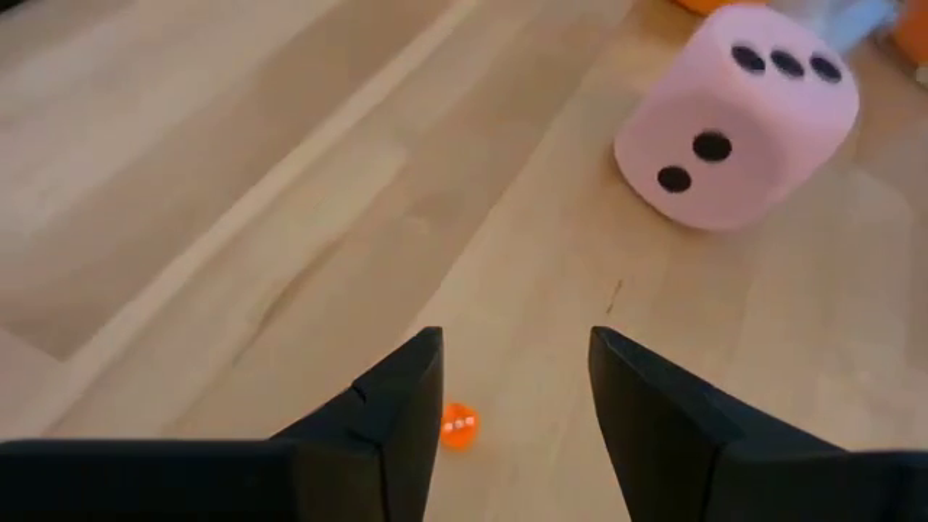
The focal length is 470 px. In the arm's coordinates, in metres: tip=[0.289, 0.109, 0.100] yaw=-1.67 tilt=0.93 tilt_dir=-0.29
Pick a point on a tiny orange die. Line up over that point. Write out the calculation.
Tiny orange die: at (457, 427)
Going straight down, the gripper lands at: (440, 430)
Offset right in the image ≈ 0.007 m
Offset up in the image ≈ 0.001 m
Image right, in the arm's axes = (cos(yaw), sin(yaw)) = (cos(-1.67), sin(-1.67)) = (-0.099, -0.995)
Image up, in the arm's axes = (-sin(yaw), cos(yaw)) = (0.995, -0.099)
Move = offset right · image right + offset up · image up = 0.007 · (-0.099, -0.995) + 0.001 · (0.995, -0.099) = (0.000, -0.007) m
New position = tip + move = (0.289, 0.109) + (0.000, -0.007) = (0.289, 0.102) m
Length of the move = √(0.000² + (-0.007)²) = 0.007 m
Lined up to begin with (within 0.02 m)? 0.007 < 0.02, so yes
